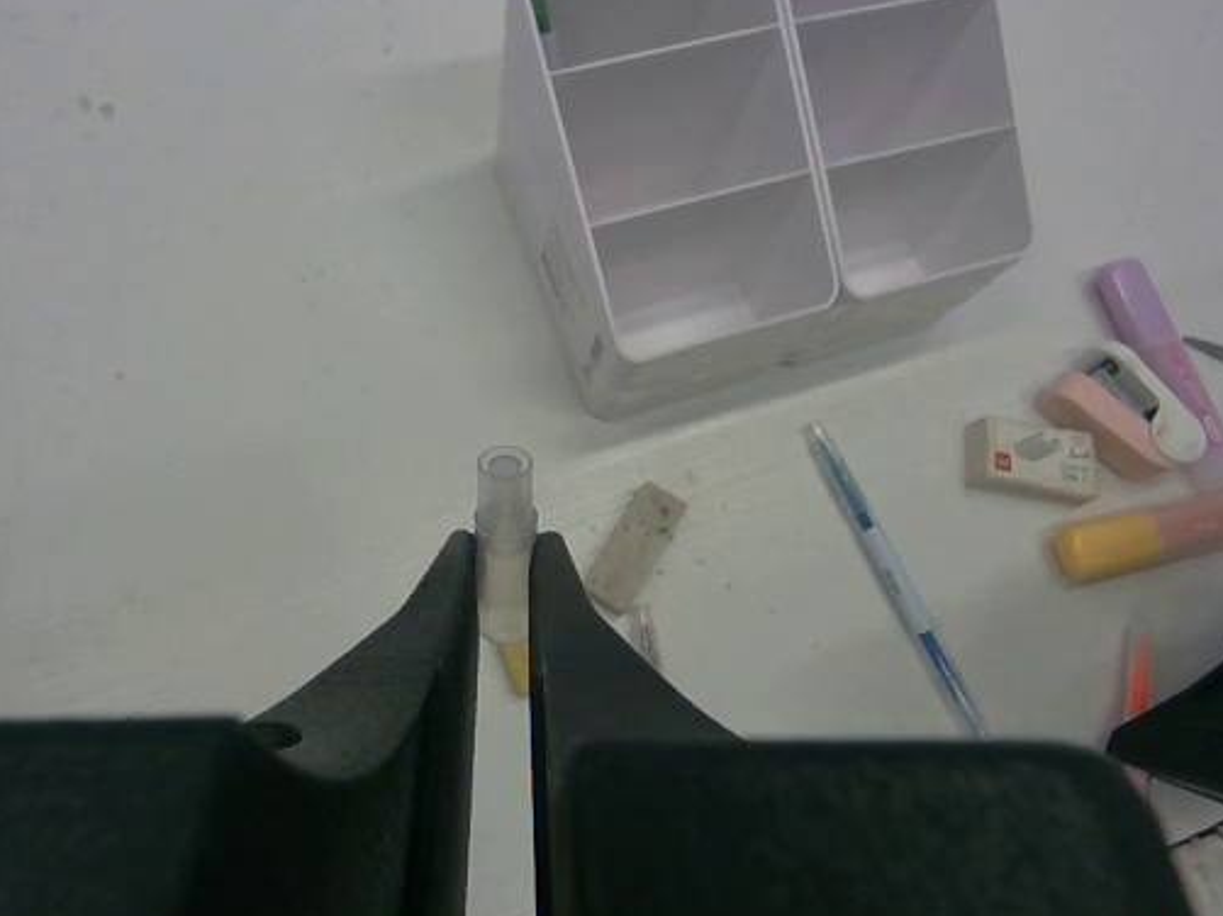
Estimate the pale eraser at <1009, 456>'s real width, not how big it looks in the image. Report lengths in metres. I'd put it at 0.032 m.
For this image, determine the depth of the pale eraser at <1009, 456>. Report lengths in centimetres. It's 41.7 cm away.
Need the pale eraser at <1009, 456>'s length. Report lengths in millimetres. 57 mm end to end.
